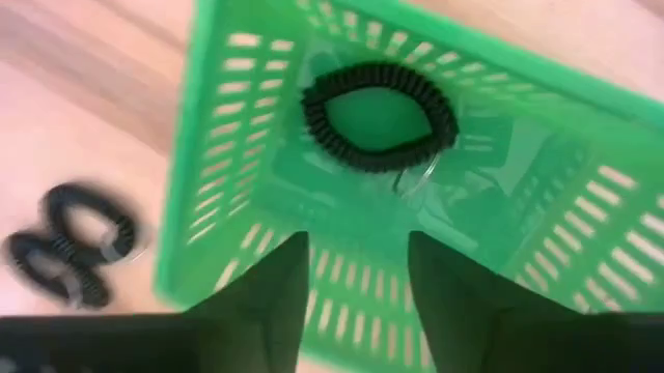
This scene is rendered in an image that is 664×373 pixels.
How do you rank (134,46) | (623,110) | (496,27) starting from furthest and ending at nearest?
(134,46) > (496,27) > (623,110)

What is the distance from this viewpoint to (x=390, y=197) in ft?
0.501

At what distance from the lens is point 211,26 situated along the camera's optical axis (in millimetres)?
82

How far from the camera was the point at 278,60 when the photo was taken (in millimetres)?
121

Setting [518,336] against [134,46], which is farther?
[134,46]

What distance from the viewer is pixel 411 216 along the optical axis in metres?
0.155

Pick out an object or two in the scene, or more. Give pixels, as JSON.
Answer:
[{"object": "green mesh basket", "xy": [416, 177]}]

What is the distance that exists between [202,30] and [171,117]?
0.083 m

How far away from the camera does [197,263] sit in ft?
0.411

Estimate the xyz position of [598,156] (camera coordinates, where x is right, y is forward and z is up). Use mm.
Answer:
(104, 128, 12)

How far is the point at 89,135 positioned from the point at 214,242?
0.301 feet

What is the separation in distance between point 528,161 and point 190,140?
0.129 metres

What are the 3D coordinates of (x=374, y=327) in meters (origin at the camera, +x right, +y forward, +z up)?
(0.018, 0.136, -0.057)

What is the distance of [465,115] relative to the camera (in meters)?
0.134

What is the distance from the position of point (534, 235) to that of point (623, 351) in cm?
12.3

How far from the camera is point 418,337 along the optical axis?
13.9 centimetres

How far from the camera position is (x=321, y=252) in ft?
0.533

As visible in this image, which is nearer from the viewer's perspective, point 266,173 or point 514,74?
point 514,74
